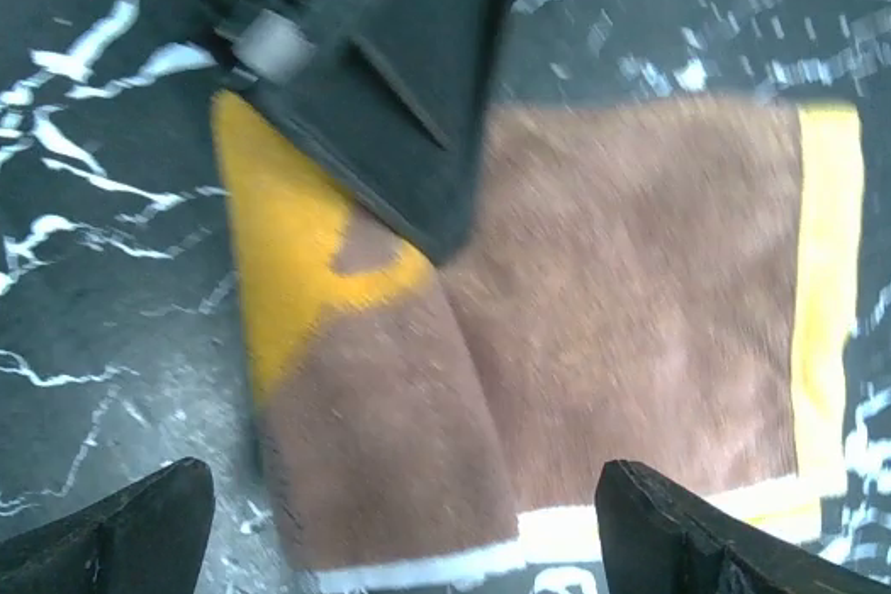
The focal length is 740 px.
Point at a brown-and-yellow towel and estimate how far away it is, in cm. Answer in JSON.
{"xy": [625, 330], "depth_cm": 20.9}
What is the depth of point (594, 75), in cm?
21.7
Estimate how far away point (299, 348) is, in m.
0.187
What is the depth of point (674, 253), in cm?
20.8
